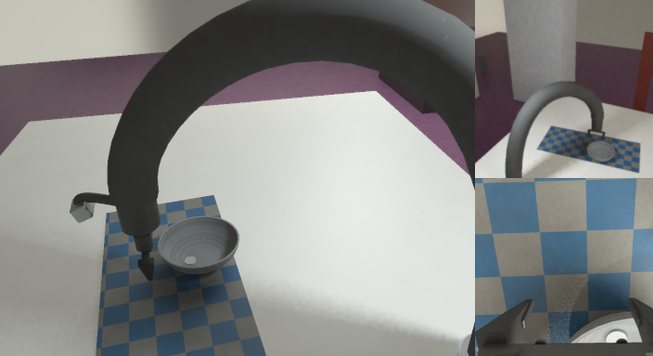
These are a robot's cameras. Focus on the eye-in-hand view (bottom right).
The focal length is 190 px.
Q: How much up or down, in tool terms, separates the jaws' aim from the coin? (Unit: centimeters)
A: down: 5.9 centimetres
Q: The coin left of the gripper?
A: no
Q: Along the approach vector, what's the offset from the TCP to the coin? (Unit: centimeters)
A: approximately 3.4 centimetres
